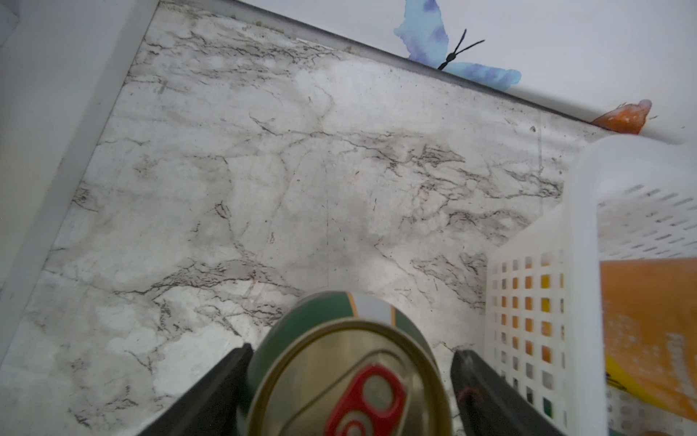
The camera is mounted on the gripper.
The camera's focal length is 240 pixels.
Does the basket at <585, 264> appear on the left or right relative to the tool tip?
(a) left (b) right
(b)
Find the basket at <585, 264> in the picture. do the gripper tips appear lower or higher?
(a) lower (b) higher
(a)
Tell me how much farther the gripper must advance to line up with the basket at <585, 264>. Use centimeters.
1.1 cm
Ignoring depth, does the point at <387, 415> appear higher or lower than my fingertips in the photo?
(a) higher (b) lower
(b)
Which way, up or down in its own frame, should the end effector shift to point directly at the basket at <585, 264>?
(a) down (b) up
(b)
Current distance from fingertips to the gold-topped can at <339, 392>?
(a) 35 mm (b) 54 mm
(a)
